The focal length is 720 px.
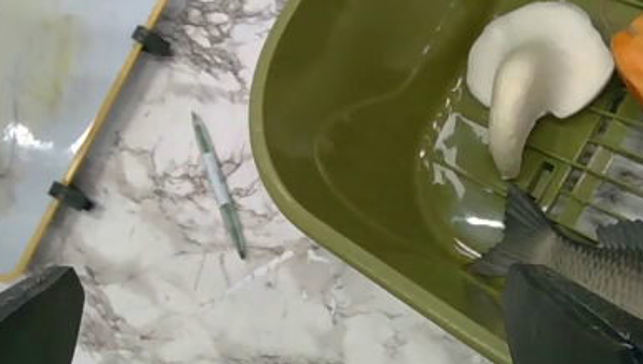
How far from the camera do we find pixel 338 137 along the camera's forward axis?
370mm

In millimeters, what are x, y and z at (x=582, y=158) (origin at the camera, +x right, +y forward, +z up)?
(141, 388, 12)

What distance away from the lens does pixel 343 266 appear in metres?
0.475

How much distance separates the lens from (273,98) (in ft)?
1.079

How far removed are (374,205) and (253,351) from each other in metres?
0.174

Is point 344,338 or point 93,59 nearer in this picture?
point 344,338

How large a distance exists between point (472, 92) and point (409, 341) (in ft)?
0.504

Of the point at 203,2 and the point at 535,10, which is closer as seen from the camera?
the point at 535,10

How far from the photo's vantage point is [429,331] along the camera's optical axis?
430 mm

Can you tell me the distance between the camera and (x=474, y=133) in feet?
1.398

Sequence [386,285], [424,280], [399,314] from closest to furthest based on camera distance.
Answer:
1. [386,285]
2. [424,280]
3. [399,314]

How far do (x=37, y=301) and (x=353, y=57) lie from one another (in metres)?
0.267

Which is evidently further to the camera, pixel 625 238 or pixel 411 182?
pixel 411 182

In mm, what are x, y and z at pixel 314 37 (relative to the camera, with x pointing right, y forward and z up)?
(-3, 342, 68)

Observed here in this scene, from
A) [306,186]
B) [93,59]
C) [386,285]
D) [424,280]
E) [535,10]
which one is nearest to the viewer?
[386,285]

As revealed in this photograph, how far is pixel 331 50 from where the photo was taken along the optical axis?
355 mm

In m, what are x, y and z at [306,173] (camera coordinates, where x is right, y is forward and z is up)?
(-0.007, 0.332, 0.004)

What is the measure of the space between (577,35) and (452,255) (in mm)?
138

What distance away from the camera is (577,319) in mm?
109

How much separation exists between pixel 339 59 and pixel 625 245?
167mm

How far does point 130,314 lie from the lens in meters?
0.561

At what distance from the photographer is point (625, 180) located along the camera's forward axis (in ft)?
1.230

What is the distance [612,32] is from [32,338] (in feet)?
1.183
